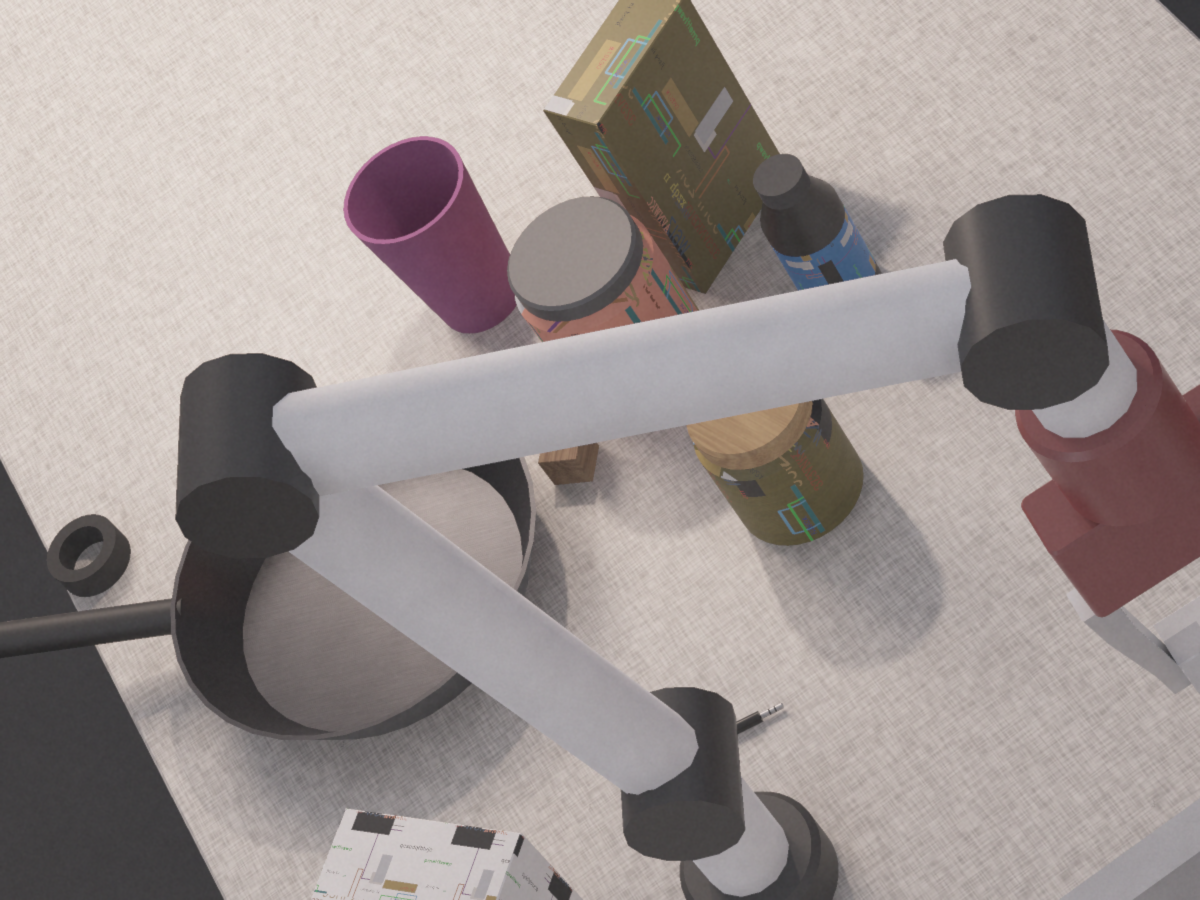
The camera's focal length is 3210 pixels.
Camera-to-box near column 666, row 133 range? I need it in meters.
1.88m
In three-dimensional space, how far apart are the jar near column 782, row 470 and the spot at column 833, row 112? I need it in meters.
0.32m
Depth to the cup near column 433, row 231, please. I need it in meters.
1.92m
